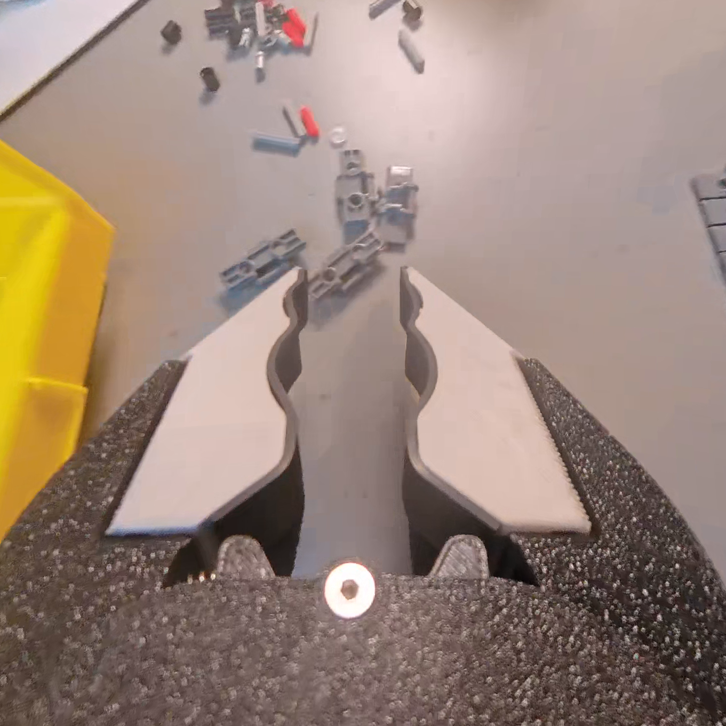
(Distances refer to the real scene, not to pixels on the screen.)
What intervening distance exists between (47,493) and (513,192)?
0.187 m

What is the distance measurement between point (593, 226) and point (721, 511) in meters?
0.113

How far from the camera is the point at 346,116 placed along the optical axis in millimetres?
196

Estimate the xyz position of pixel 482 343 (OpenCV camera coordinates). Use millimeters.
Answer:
(28, -6, 101)

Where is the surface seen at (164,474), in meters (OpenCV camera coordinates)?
(-0.033, 0.017, 0.072)

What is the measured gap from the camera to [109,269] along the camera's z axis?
0.188m

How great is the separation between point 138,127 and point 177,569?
22.2cm

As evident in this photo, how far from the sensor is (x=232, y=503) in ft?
0.223

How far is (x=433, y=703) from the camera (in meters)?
0.047

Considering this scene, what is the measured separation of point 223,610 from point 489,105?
0.218m

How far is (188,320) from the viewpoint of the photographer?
181 millimetres

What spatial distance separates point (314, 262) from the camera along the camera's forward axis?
0.599ft

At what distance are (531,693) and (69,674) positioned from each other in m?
0.048

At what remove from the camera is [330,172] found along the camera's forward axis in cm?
19.0

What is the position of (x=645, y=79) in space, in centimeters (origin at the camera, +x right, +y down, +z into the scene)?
(13.2, -13.4, 18.8)

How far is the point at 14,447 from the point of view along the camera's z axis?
0.125 meters

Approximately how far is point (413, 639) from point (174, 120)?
0.237m

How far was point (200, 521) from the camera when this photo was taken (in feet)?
0.217
